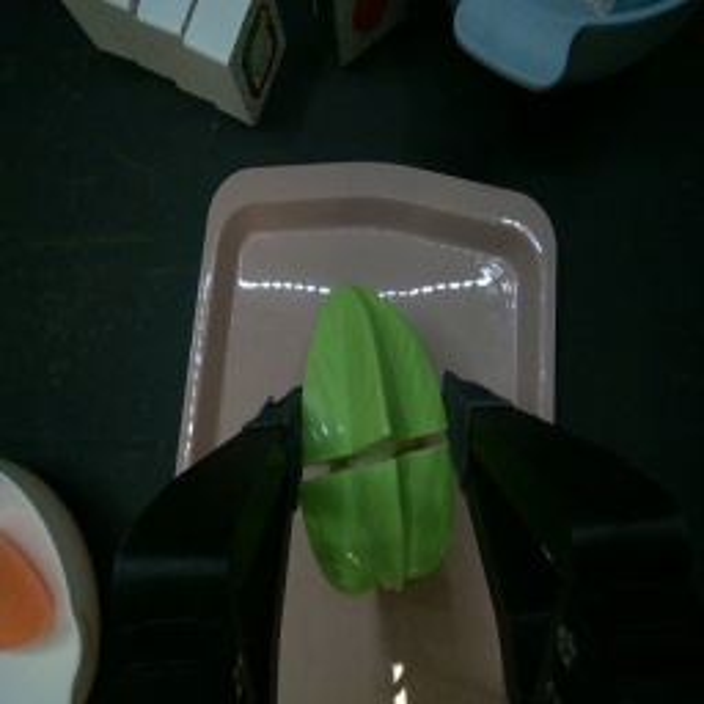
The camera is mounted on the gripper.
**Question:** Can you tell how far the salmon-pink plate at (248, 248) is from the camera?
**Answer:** 19.6 cm

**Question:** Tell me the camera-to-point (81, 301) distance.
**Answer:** 20.4 cm

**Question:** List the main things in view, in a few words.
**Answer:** Green ridged toy fruit or vegetable, pinkish tray, black gripper fingers, blue bowl-like container, white slotted block, white dish with something orange

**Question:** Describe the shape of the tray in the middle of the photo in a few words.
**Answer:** Rectangular with rounded corners

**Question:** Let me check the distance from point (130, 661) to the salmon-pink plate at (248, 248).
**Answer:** 14.8 cm

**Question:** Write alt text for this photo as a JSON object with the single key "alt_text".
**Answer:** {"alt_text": "Two black gripper fingers on either side of a green, ridged toy fruit or vegetable with a split across it, above a pale pink tray on a dark surface."}

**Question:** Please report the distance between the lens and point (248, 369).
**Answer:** 19.0 cm

